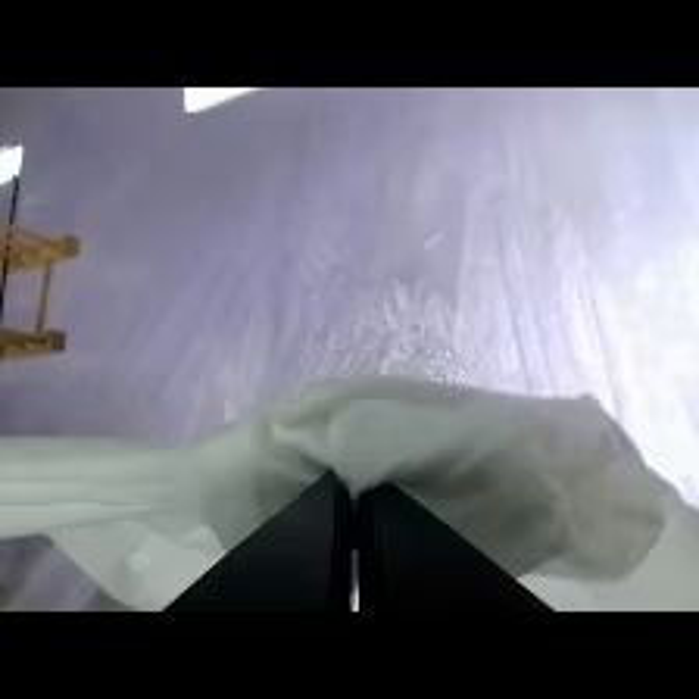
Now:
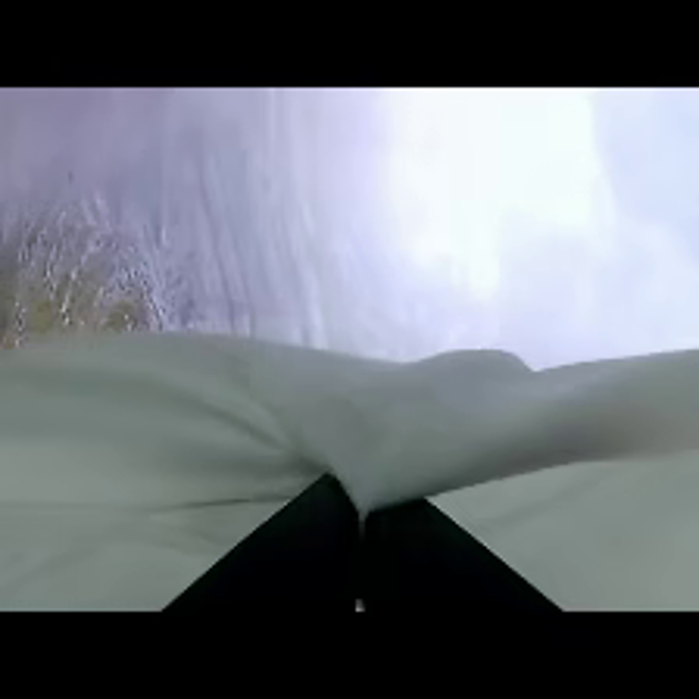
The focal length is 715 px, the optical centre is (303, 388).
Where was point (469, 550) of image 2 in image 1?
on the gripper
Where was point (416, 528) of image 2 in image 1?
on the gripper
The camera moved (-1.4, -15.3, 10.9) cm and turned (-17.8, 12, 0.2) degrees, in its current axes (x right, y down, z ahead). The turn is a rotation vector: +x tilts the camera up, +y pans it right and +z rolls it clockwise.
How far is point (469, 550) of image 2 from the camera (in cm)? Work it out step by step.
Same point in image 1: it moves with the camera, so can't triangulate
Depth ≈ 12.3 cm
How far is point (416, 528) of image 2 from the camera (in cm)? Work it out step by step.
Same point in image 1: it moves with the camera, so can't triangulate
Depth ≈ 13.3 cm
